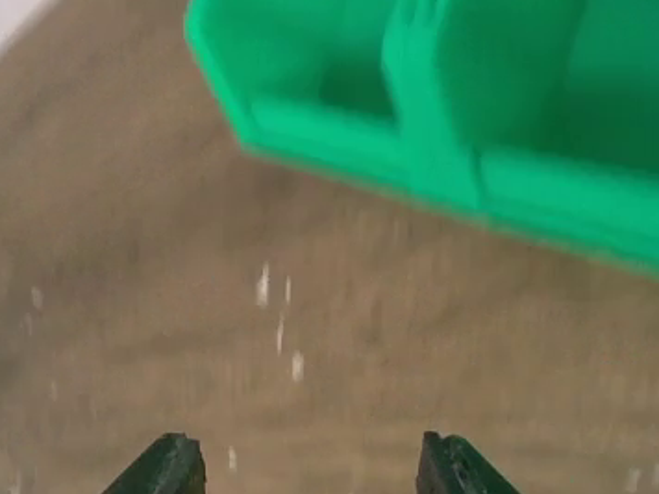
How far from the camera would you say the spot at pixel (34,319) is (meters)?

The distance between the lens and the spot at pixel (34,319) is 0.508 m.

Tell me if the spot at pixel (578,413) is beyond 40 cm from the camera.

No

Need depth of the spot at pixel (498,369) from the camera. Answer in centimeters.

Looking through the camera, the spot at pixel (498,369) is about 27.2 cm away.

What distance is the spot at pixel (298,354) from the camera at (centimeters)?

In camera coordinates, the spot at pixel (298,354) has a depth of 33.9 cm.

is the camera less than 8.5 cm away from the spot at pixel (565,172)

No

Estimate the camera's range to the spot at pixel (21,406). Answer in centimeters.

The distance from the camera to the spot at pixel (21,406) is 50.7 cm.

